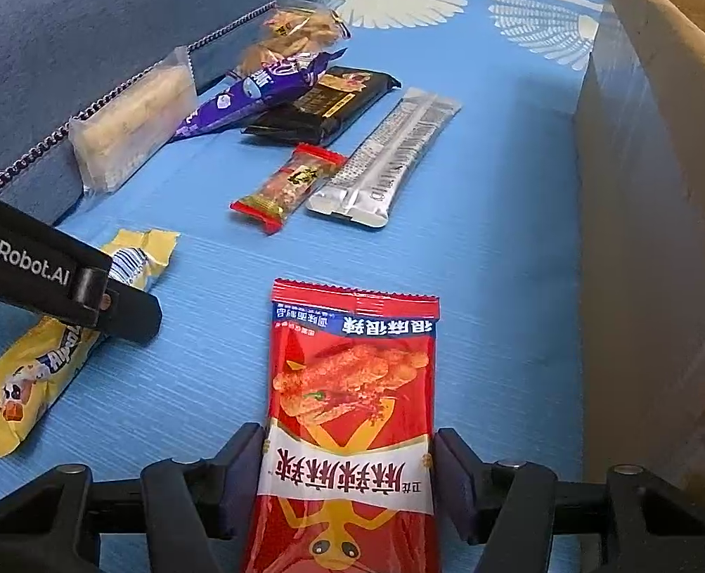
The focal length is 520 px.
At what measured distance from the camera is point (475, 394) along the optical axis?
188mm

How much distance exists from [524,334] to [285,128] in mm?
181

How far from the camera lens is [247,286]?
22.5cm

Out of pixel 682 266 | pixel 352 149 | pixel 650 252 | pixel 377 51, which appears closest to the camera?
pixel 682 266

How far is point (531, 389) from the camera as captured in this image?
191mm

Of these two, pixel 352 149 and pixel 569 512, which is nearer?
pixel 569 512

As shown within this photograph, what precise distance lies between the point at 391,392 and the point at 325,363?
0.075ft

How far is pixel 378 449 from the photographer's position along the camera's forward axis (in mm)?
142

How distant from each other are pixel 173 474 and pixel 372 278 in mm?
154

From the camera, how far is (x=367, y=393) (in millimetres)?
156

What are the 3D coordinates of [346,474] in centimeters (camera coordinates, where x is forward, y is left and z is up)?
(13.5, 0.1, -5.1)

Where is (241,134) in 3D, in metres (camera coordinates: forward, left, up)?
(0.322, 0.071, 0.097)

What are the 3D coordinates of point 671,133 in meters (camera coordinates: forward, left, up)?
(0.135, -0.098, 0.048)

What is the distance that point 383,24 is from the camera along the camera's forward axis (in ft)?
1.62

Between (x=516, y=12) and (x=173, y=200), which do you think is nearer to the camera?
(x=173, y=200)

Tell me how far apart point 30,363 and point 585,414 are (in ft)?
0.69

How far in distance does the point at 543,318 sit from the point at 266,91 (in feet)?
0.67

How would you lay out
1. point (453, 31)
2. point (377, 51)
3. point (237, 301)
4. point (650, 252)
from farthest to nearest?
point (453, 31) > point (377, 51) > point (237, 301) > point (650, 252)

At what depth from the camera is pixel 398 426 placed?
0.15 metres

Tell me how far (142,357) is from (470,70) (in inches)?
13.77

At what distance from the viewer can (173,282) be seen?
227 millimetres

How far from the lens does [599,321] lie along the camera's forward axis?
0.19 metres

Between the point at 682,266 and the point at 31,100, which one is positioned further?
the point at 31,100
